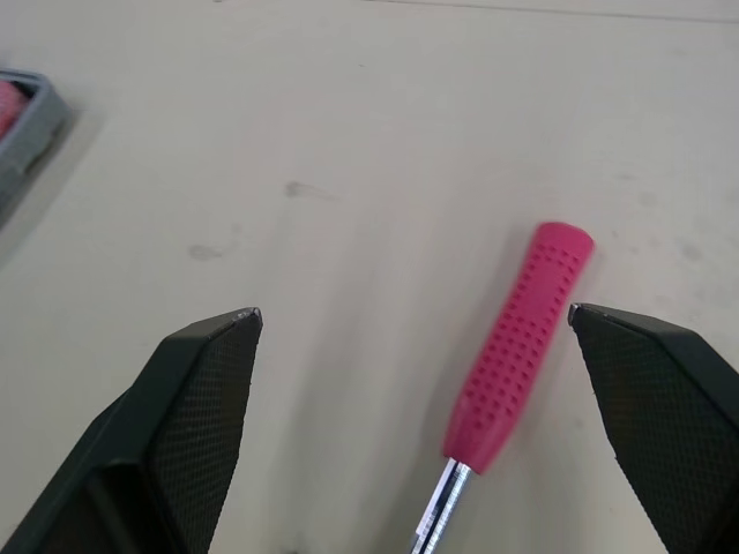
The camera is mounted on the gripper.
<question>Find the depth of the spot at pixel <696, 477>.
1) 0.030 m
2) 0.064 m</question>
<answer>2)</answer>
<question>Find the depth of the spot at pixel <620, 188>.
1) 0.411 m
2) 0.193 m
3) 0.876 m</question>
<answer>2)</answer>
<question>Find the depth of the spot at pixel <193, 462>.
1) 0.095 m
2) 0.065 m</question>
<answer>2)</answer>
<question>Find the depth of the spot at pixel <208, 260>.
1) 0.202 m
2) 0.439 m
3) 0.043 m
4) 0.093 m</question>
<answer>1)</answer>
